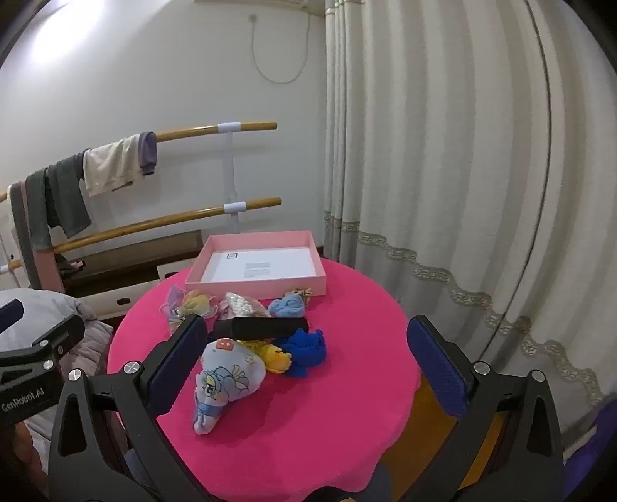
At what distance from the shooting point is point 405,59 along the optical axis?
30.46 inches

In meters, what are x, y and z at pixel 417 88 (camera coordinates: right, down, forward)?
(0.529, -0.768, 0.847)

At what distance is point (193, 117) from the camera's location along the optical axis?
123.1cm

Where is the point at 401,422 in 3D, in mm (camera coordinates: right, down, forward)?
(126, 225, 234)

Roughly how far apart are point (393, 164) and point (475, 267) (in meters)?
0.66

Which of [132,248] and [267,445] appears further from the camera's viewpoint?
[132,248]

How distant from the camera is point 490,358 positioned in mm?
752

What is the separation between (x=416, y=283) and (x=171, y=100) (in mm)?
1800

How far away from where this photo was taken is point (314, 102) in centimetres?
154.4

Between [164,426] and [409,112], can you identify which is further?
[409,112]

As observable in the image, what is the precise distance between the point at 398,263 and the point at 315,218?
3.057ft

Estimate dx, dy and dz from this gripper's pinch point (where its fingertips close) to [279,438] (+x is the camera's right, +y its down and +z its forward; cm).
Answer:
(-3.3, 19.1, 9.2)

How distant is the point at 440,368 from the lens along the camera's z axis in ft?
0.25

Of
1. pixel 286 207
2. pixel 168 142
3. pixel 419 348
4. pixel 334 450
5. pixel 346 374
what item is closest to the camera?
pixel 419 348

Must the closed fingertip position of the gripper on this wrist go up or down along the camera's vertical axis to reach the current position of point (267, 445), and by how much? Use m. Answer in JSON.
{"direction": "down", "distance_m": 0.195}

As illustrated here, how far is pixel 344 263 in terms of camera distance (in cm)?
173.8

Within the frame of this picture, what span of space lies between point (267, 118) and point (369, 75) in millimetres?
763

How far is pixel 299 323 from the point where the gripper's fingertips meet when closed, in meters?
0.23

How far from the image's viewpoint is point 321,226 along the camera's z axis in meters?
2.10

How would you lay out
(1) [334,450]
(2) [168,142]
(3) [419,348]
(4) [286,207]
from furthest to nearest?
(4) [286,207], (2) [168,142], (1) [334,450], (3) [419,348]

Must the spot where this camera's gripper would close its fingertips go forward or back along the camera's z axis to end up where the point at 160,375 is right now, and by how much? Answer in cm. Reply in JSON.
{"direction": "back", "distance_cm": 6.3}

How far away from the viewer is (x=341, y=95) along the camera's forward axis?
4.046ft

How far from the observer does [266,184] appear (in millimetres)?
1699

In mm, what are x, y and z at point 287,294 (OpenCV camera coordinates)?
(-33, 80, 427)

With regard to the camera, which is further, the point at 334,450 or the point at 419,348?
the point at 334,450

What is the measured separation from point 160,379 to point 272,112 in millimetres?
1728

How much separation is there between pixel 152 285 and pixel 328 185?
138.7 centimetres
